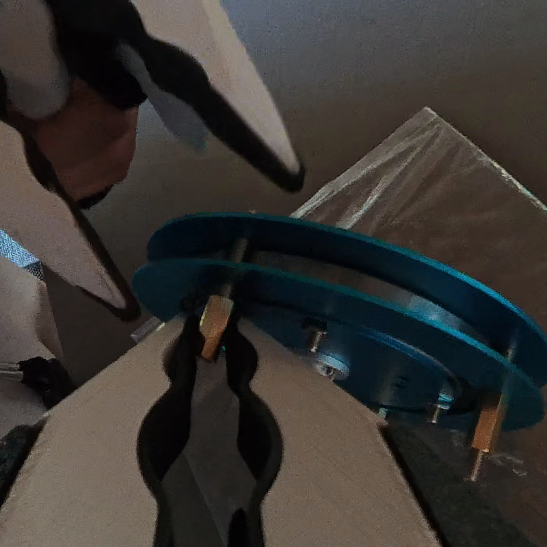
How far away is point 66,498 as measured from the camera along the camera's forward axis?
0.240 ft

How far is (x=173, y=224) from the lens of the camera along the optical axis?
0.136 meters

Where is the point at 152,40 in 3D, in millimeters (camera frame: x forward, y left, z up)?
(147, 31, 55)

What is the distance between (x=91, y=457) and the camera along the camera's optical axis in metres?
0.081

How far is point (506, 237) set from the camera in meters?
0.232

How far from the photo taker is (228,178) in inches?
12.02

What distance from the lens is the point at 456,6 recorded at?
301 millimetres

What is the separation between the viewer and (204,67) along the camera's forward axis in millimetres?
143

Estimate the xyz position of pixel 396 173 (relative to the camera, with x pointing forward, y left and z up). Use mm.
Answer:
(265, -53, 40)

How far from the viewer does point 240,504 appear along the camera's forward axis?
0.698 feet

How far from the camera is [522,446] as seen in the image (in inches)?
7.48

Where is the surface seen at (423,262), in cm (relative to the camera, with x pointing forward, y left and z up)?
(11.6, -2.9, 0.0)
